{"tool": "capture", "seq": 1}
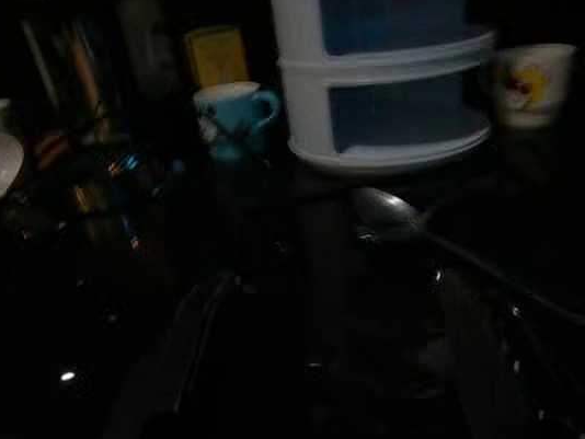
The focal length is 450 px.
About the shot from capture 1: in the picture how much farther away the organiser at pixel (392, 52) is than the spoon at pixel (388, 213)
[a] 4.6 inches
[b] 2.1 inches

[b] 2.1 inches

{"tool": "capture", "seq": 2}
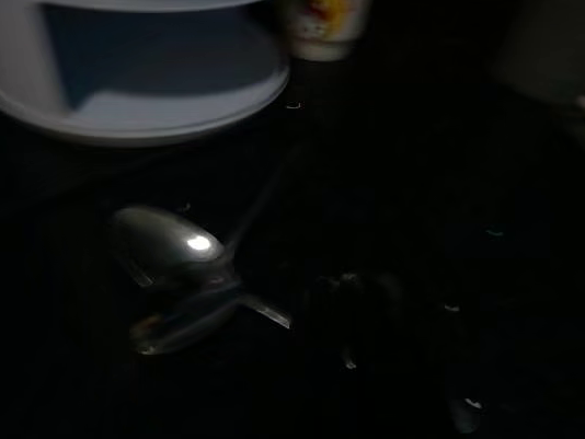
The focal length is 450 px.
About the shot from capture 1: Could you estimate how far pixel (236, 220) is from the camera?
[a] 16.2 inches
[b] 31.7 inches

[a] 16.2 inches

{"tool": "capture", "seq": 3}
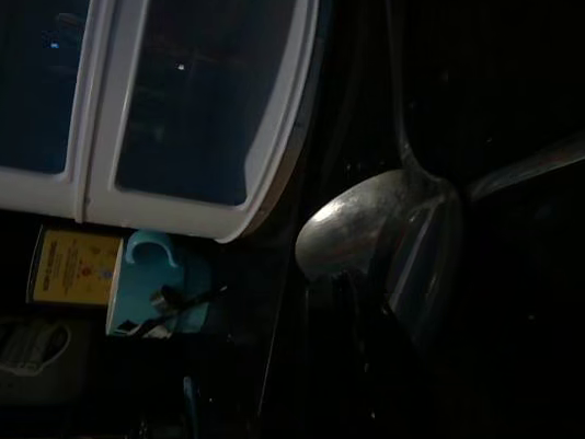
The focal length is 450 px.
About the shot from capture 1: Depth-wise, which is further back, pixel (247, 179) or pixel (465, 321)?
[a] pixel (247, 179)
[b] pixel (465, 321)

[a] pixel (247, 179)

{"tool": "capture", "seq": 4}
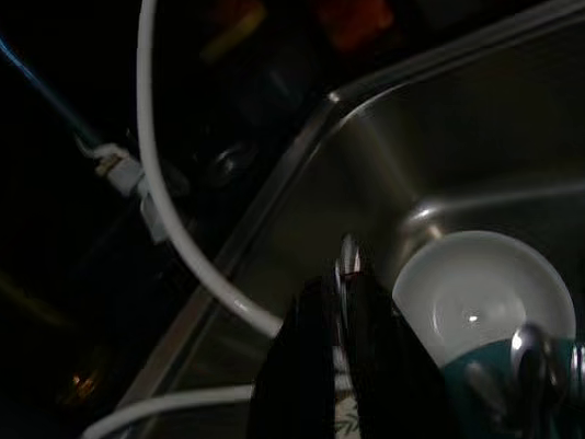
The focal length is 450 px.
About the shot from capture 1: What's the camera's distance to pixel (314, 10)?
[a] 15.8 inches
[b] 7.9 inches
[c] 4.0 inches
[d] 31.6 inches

[a] 15.8 inches

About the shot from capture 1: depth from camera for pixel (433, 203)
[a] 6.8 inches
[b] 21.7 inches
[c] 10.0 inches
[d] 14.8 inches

[d] 14.8 inches

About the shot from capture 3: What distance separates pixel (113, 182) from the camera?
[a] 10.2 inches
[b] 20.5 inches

[a] 10.2 inches

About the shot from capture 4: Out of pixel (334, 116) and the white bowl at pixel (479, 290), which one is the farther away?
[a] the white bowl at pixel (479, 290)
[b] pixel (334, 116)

[b] pixel (334, 116)

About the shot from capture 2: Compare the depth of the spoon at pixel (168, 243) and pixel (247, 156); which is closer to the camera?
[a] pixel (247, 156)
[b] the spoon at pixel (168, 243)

[b] the spoon at pixel (168, 243)

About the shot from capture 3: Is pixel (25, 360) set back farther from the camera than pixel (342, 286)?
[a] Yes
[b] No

[a] Yes

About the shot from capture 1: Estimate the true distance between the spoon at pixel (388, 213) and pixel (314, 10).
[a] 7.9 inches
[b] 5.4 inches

[a] 7.9 inches

